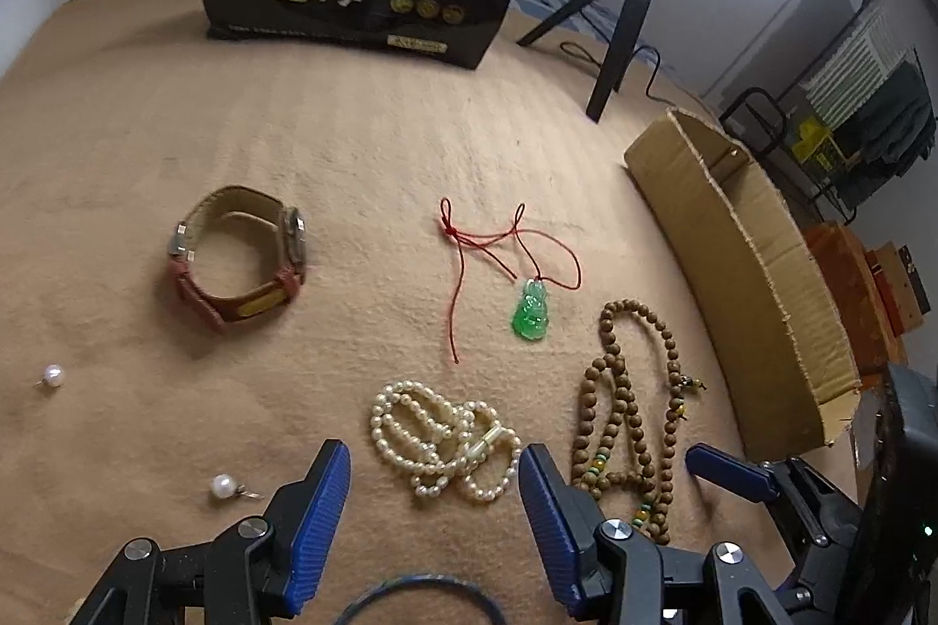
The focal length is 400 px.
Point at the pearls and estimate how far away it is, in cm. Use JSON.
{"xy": [439, 443], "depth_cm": 15.1}
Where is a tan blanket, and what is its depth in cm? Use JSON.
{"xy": [364, 152], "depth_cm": 19.7}
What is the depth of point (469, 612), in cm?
13.0
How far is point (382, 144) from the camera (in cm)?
20.3
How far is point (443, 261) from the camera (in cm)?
18.3
